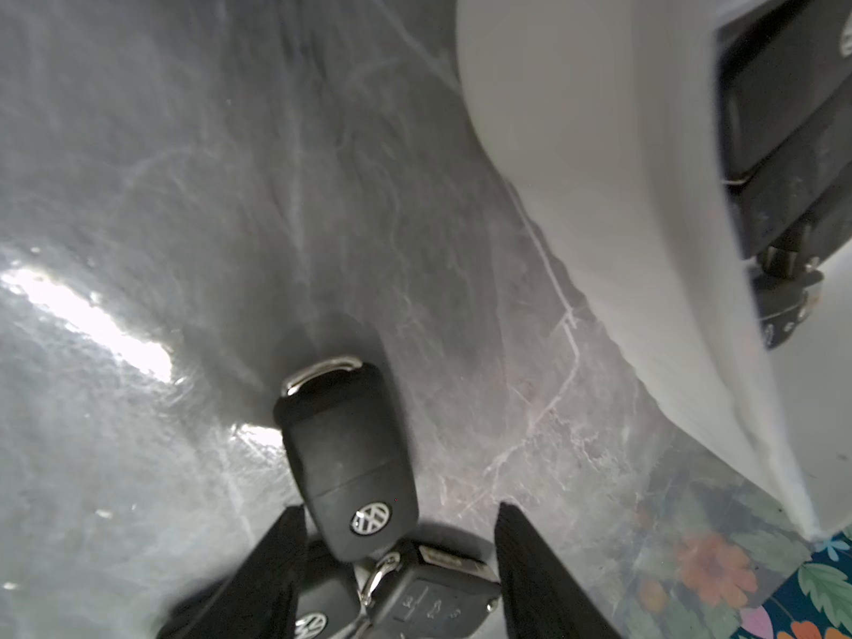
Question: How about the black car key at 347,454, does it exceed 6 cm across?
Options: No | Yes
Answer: No

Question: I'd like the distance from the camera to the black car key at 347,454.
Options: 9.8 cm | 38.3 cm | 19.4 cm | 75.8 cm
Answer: 9.8 cm

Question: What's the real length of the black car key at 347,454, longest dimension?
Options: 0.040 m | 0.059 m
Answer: 0.059 m

